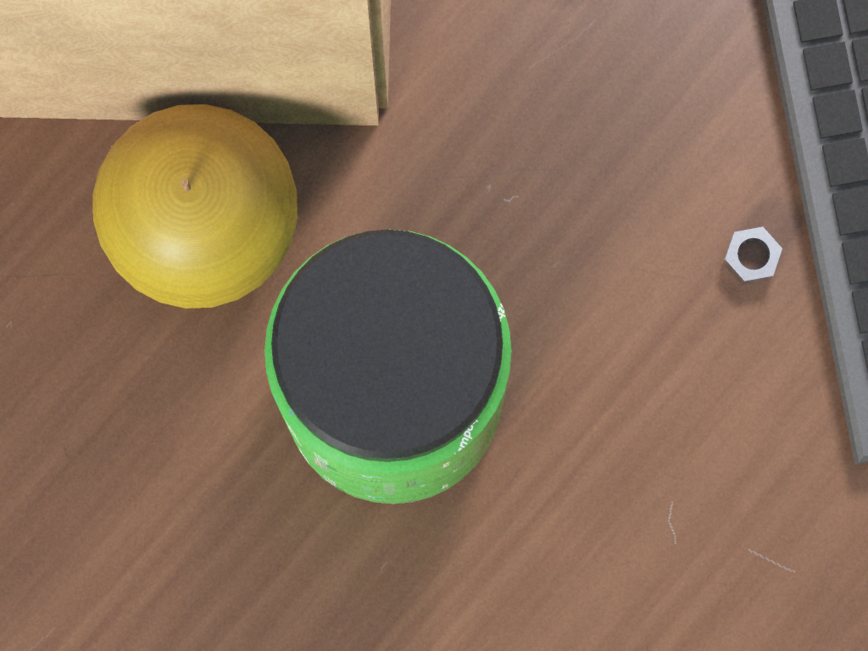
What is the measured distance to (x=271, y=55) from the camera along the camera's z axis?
0.954 metres

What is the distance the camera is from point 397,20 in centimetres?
106.8

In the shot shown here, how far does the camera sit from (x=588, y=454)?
104.4cm

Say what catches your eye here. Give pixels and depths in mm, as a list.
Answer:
- nut [763,242]: 1046 mm

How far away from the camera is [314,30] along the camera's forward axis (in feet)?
3.016

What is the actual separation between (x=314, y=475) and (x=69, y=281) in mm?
120

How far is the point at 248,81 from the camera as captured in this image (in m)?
0.994

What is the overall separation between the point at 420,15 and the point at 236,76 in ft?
0.358

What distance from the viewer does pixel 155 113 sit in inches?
39.83

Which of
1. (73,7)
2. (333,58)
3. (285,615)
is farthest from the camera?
(285,615)

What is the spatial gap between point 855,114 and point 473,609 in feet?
0.777

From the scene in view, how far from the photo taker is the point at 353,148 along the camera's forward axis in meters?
1.061

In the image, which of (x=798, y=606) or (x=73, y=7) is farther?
(x=798, y=606)

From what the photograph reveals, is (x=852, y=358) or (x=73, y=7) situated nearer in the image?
(x=73, y=7)

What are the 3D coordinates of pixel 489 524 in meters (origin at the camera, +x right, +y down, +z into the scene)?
(0.021, 0.075, 1.040)

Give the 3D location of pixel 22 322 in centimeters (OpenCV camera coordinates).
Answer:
(-15.7, -0.1, 105.1)

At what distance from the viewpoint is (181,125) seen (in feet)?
3.274

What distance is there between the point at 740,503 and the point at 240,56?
0.846ft
